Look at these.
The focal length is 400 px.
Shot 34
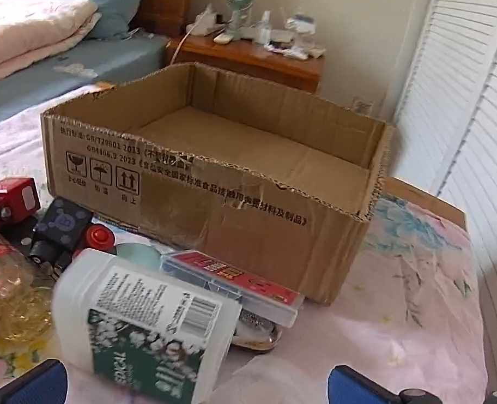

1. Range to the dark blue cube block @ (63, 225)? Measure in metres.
approx. 0.239 meters
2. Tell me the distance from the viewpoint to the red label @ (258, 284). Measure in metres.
approx. 0.255 meters
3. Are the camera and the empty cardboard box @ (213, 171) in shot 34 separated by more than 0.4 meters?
no
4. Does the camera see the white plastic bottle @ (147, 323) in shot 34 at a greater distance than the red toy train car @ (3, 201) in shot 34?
no
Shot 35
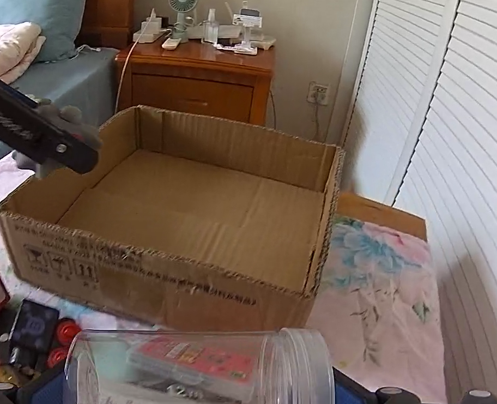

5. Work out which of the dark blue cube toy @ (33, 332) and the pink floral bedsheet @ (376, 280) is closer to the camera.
the dark blue cube toy
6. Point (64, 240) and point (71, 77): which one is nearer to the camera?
point (64, 240)
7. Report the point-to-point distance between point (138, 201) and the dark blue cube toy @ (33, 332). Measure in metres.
approx. 0.195 meters
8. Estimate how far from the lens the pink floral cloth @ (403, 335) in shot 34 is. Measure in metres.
approx. 0.266 meters
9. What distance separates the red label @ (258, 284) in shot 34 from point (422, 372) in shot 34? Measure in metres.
approx. 0.127 meters
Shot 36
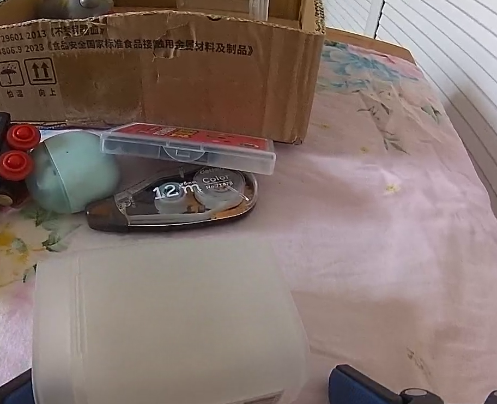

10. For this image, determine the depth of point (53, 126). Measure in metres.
approx. 0.248 meters
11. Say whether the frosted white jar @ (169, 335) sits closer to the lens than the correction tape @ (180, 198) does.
yes
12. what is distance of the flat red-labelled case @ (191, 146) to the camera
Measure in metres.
approx. 0.196 meters
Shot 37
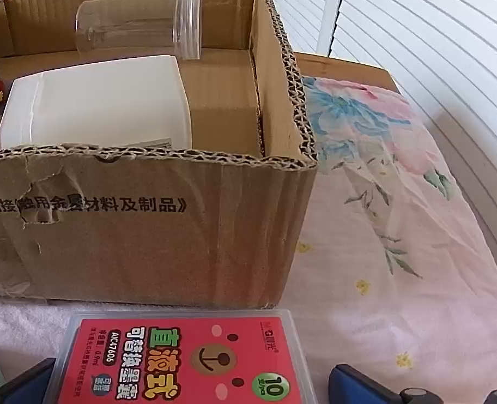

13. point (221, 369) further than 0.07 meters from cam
yes
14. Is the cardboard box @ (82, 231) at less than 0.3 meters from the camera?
yes
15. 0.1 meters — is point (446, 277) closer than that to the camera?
no
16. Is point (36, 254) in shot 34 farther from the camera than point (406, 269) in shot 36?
yes
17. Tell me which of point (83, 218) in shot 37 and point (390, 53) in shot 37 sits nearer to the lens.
point (83, 218) in shot 37
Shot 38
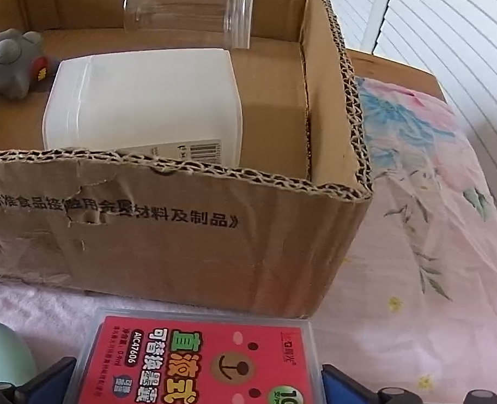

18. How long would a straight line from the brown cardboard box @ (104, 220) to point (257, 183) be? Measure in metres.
approx. 0.050 meters
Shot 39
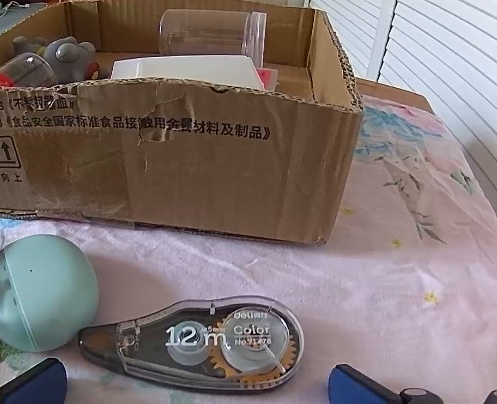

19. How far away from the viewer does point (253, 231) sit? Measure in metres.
approx. 0.194 meters
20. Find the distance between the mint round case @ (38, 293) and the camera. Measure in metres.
approx. 0.140 meters
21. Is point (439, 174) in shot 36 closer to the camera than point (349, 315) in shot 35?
yes
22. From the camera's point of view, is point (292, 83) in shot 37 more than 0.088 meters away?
yes
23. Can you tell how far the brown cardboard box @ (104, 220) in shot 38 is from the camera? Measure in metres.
approx. 0.120 meters
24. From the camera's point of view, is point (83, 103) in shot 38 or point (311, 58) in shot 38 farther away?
point (311, 58) in shot 38
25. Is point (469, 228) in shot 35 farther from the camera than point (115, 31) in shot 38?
yes
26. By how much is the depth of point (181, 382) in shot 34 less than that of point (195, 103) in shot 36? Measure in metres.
0.061 meters
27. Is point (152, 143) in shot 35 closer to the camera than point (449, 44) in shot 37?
no
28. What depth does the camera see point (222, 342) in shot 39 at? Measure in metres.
approx. 0.146 meters
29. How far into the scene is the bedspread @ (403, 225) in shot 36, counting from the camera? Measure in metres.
approx. 0.210 meters
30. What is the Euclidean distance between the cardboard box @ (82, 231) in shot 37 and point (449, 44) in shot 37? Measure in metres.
approx. 0.433 meters
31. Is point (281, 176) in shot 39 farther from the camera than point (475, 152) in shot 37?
no
